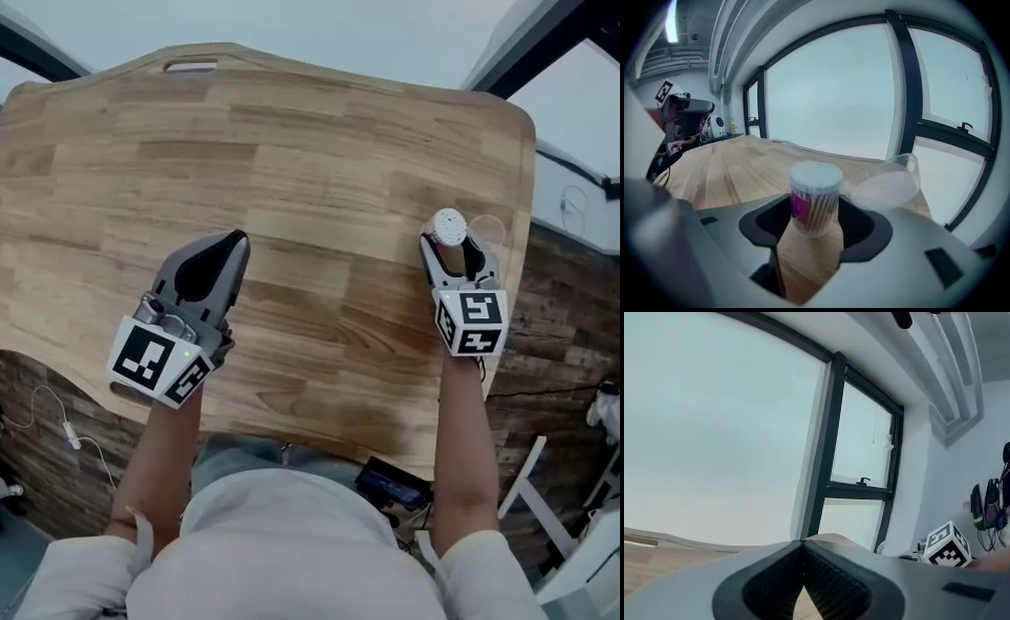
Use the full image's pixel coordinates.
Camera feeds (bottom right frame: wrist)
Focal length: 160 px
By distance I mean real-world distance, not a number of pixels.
From the point at (710,432) to the point at (834,530) it is 39.8 inches.
Along the camera's viewing axis, the point at (731,474) is 27.4 inches out.
The depth of the point at (820,363) is 38.2 inches.
The camera is separated from the point at (871,441) by 51.4 inches.
The depth at the point at (764,532) is 32.3 inches.
In this image, the depth of the point at (834,530) is roughly 44.1 inches.
